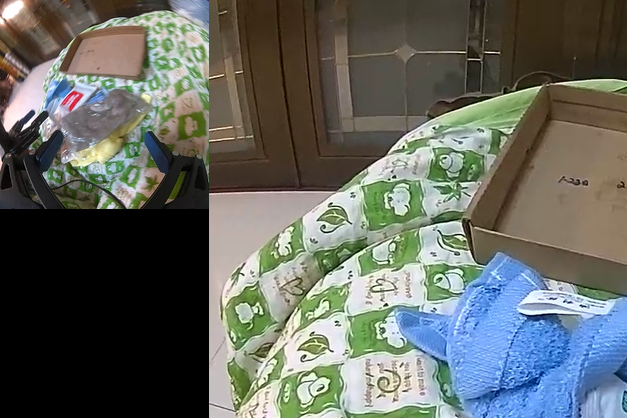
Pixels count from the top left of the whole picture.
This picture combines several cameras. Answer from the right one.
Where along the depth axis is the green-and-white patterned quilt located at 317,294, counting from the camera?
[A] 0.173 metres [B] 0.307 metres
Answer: B
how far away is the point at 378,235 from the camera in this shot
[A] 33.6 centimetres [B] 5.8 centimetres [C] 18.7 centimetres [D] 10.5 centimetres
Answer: A
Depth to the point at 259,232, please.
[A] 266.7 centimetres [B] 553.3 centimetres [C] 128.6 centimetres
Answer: C
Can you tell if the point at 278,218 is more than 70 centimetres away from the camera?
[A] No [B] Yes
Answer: B
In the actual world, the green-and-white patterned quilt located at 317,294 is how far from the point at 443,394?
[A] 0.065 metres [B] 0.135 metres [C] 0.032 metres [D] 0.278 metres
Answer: B
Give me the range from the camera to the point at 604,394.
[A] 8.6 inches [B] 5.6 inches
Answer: B
